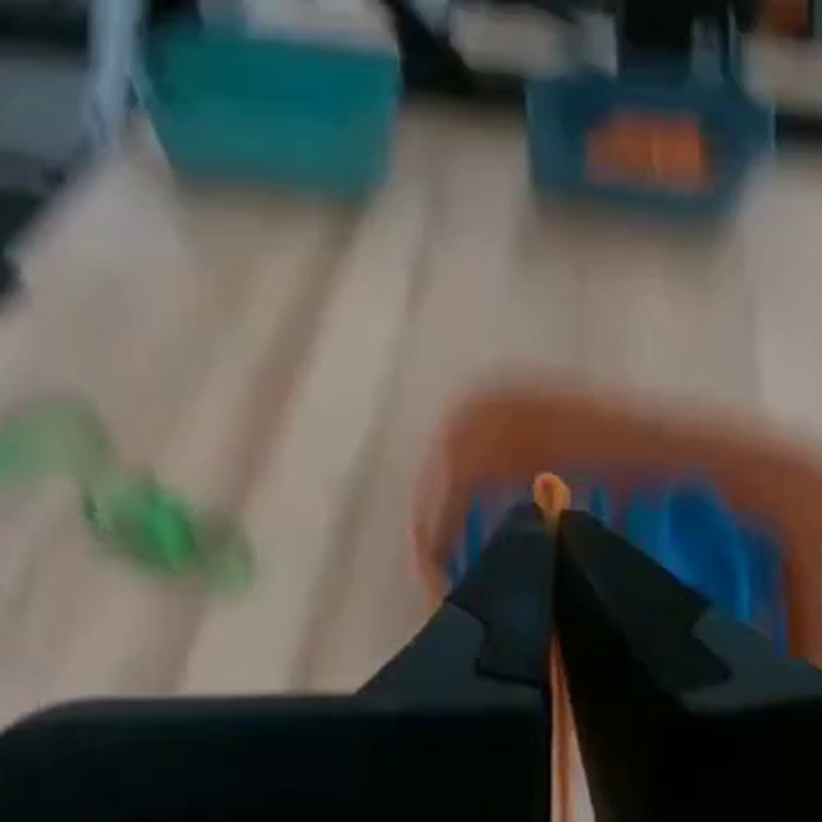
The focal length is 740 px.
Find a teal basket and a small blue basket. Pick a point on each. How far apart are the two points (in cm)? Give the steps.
Teal basket: at (275, 110), depth ≈ 52.1 cm
Small blue basket: at (574, 103), depth ≈ 51.7 cm
Difference across the image ≈ 21.0 cm
Depth difference = 52.1 - 51.7 = 0.4 cm
Distance = √(difference across the image² + depth difference²) = √(21.0² + 0.4²) = 21.0 cm
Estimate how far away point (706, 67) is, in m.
0.53
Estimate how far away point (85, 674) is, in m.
0.26
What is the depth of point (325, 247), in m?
0.44
